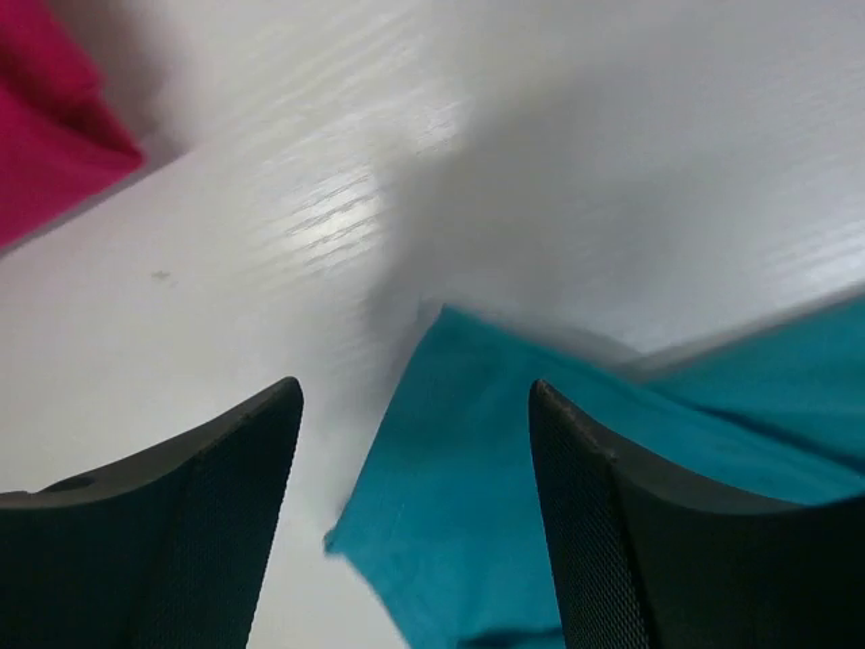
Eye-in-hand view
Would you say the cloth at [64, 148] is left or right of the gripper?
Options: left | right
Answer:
left
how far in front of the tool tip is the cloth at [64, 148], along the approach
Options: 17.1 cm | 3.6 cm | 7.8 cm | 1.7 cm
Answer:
3.6 cm
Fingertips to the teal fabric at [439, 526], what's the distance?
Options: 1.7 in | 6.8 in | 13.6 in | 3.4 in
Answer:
3.4 in
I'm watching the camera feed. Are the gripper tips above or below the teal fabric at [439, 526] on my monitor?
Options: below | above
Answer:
above
